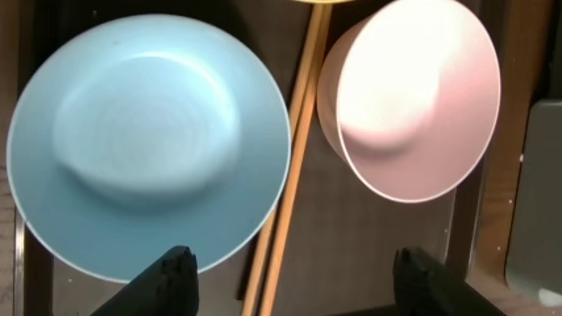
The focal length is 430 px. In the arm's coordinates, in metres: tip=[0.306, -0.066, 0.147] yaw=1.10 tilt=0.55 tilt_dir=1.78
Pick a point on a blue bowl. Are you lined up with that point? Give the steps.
Blue bowl: at (148, 153)
Spot straight below the gripper: (169, 147)
Gap right in the image ≈ -0.011 m
Gap up in the image ≈ -0.002 m
Image right, in the arm's axes = (cos(yaw), sin(yaw)) = (cos(1.10), sin(1.10)) = (0.454, 0.891)
Image up, in the arm's axes = (-sin(yaw), cos(yaw)) = (-0.891, 0.454)
Move = gap right * image right + gap up * image up = -0.011 * (0.454, 0.891) + (-0.002) * (-0.891, 0.454) = (-0.003, -0.011) m
Target = tip + move = (0.306, -0.066) + (-0.003, -0.011) = (0.303, -0.077) m
Length of the move = sqrt((-0.003)^2 + (-0.011)^2) = 0.011 m
Lined up (within 0.02 m)? 0.011 < 0.02, so yes
